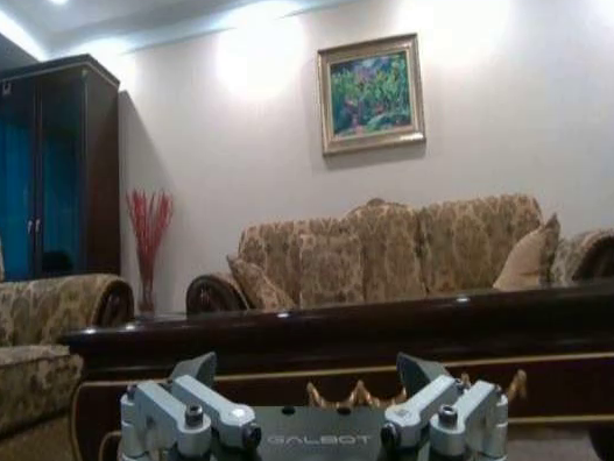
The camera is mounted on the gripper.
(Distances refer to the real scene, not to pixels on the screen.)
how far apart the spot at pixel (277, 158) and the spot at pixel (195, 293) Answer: About 4.2 ft.
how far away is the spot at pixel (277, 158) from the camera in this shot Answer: Approximately 9.9 ft.
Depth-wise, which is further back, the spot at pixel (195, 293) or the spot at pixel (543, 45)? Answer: It's the spot at pixel (543, 45).
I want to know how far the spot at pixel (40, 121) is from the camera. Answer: Somewhere near 9.5 ft.
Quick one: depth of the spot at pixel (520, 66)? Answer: Roughly 9.3 ft.
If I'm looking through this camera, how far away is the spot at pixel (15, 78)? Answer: Roughly 9.5 ft.
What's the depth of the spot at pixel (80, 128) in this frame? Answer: The camera is 9.3 ft from the spot at pixel (80, 128).
